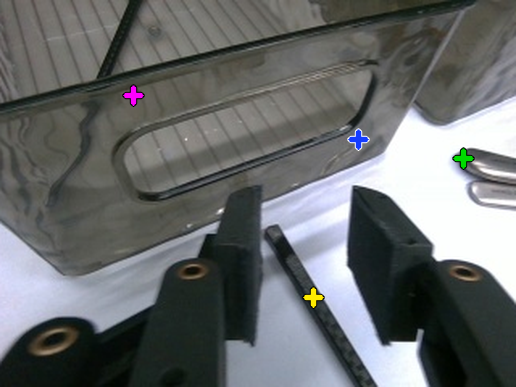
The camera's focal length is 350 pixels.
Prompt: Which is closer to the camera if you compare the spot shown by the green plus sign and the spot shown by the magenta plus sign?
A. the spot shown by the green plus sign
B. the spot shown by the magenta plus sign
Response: B

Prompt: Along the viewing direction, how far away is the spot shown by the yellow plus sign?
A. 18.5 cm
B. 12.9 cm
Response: B

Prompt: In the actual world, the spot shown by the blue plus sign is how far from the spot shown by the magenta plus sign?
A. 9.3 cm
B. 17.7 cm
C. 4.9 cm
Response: A

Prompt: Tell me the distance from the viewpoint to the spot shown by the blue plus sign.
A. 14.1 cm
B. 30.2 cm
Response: A

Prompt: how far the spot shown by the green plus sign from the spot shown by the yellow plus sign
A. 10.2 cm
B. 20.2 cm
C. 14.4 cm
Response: A

